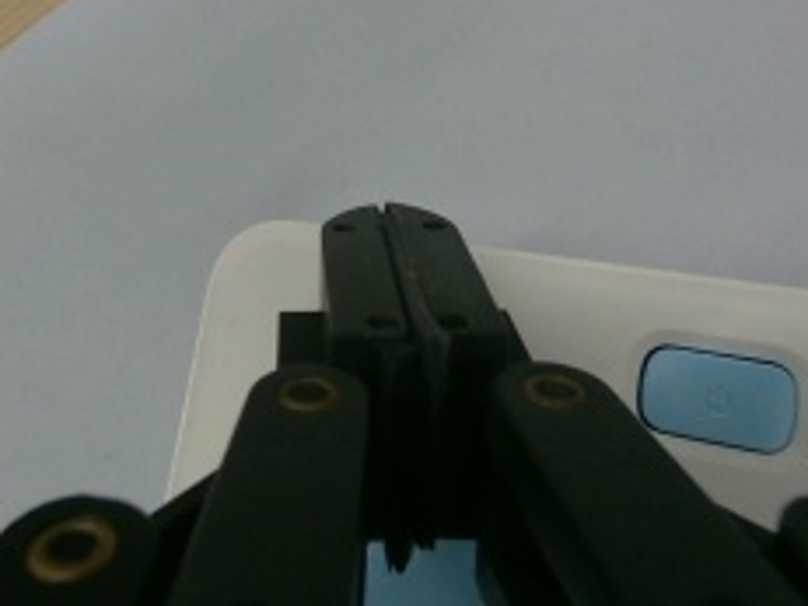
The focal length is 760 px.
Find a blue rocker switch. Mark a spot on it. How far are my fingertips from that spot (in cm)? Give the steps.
Where the fingertips would meet: pixel (386, 268), depth ≈ 11.4 cm
Blue rocker switch: pixel (722, 397), depth ≈ 9.6 cm
Ahead = object depth − fingertip depth = 9.6 − 11.4 = -1.8 cm
Right of the fingertips ≈ 4.1 cm
Down from the fingertips ≈ 1.5 cm
Straight-line distance = √(ahead² + right² + down²) = √((-1.8)² + 4.1² + 1.5²) = 4.7 cm
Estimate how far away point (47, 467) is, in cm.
15.7
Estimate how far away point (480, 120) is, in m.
0.143
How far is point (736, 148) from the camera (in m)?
0.129
